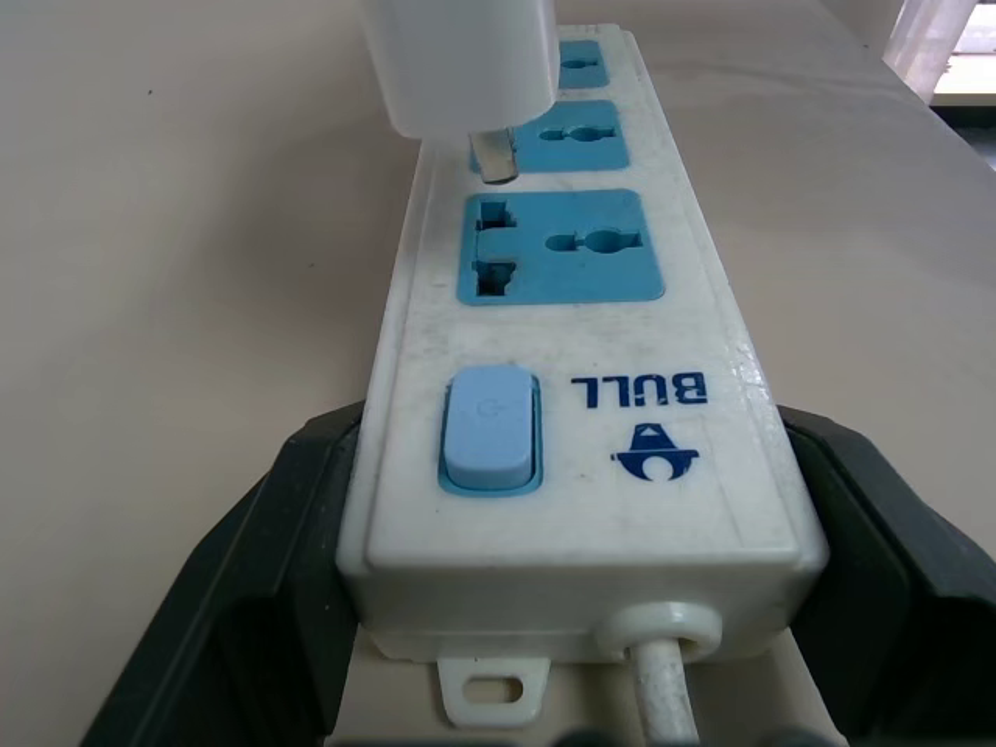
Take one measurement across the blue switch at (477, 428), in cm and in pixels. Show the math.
Actual size ~ 1.2 cm
Edges: (442, 428), (537, 428)
Size in pixels = 537 - 442 = 95 px
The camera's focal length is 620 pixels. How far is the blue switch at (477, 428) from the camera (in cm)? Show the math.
Distance from the camera = focal length * actual size / size in pixels = 620 * 1.2 / 95 = 7.8 cm
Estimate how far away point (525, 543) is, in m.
0.068
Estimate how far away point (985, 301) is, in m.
0.145
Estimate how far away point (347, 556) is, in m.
0.069
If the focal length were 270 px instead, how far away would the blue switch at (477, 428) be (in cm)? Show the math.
Distance from the camera = focal length * actual size / size in pixels = 270 * 1.2 / 95 = 3.4 cm
